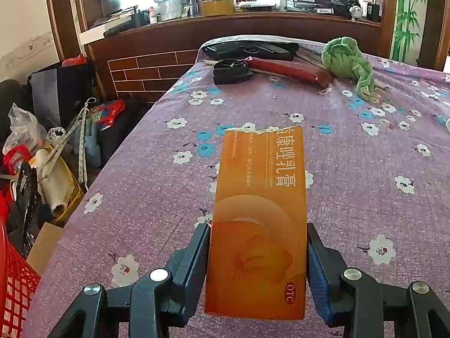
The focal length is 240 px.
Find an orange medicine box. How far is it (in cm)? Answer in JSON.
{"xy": [260, 216], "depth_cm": 10.8}
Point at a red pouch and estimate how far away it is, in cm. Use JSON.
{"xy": [292, 70], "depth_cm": 35.9}
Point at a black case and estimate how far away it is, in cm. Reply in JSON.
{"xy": [231, 71], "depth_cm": 36.4}
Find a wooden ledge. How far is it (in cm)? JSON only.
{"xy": [242, 17], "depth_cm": 61.7}
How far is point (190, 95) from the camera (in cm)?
32.9
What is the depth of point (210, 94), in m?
0.339
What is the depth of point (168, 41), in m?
0.703
